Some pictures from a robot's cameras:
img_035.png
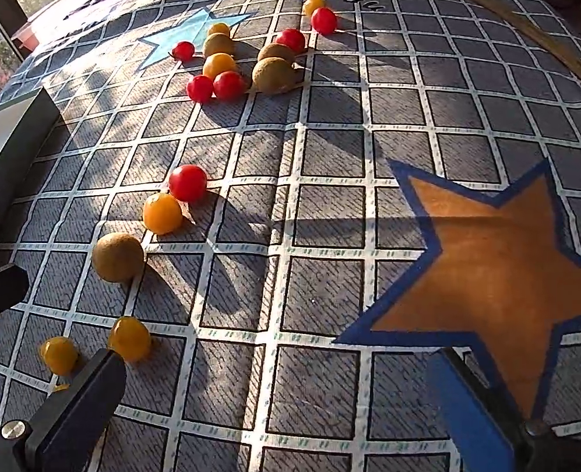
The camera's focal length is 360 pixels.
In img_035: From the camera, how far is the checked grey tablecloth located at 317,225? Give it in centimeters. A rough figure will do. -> 17 centimeters from the camera.
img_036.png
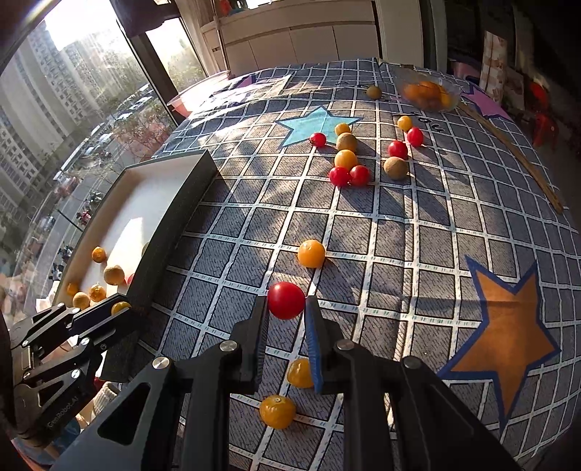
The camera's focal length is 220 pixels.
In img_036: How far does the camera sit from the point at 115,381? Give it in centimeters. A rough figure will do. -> Around 14 centimeters.
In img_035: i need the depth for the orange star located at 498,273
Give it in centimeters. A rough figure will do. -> Close to 15 centimeters.
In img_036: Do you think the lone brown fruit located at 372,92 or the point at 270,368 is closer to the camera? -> Should be the point at 270,368.
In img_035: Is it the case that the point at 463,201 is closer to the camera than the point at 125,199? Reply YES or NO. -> YES
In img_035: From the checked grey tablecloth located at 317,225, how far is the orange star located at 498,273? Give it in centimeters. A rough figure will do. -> Best guess: 9 centimeters.
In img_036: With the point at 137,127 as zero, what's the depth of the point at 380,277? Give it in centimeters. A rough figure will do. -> -82 centimeters, approximately.
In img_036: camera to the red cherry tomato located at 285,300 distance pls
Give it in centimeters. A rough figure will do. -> It's about 12 centimeters away.
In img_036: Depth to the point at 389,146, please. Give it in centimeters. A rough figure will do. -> Roughly 21 centimeters.
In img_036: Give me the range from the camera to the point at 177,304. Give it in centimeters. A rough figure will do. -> About 19 centimeters from the camera.
